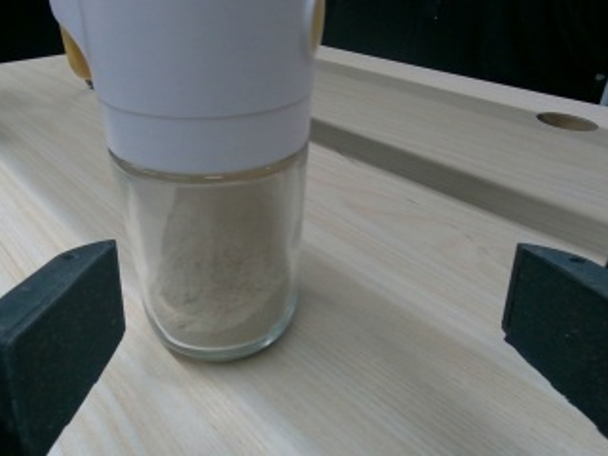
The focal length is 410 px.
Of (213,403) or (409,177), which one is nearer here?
(213,403)

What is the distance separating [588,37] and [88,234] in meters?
1.726

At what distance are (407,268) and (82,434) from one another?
0.152 m

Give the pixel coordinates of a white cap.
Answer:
(194, 76)

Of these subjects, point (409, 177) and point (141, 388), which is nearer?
point (141, 388)

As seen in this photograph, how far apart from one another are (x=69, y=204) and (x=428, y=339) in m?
0.205

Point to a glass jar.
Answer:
(213,257)

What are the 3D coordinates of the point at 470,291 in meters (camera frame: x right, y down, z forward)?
(0.076, 0.029, 0.196)

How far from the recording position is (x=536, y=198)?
27.6 cm

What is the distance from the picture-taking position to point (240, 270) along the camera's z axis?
0.134m

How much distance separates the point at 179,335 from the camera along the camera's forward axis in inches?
5.76

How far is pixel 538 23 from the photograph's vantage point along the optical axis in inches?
57.53

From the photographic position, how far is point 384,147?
32.7 centimetres

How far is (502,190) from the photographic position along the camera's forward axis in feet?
0.921

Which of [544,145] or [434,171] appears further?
[544,145]

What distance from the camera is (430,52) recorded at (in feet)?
4.138

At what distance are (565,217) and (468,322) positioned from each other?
12.7 cm

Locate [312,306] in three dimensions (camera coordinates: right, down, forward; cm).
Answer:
(0.3, 3.4, 17.9)

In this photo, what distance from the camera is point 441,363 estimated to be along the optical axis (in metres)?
0.160
